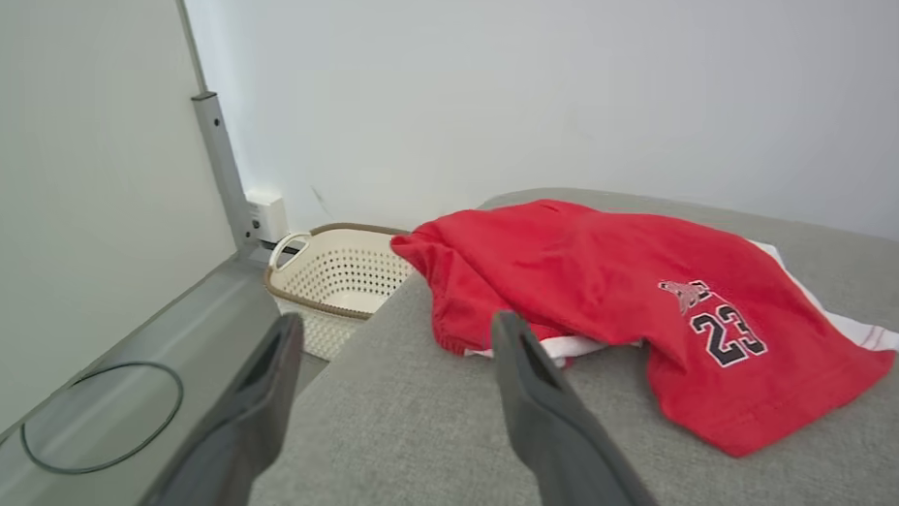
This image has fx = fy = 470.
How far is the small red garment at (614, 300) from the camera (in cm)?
24.0
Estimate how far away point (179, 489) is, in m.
0.066
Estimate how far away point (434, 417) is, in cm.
24.3
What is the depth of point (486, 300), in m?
0.248
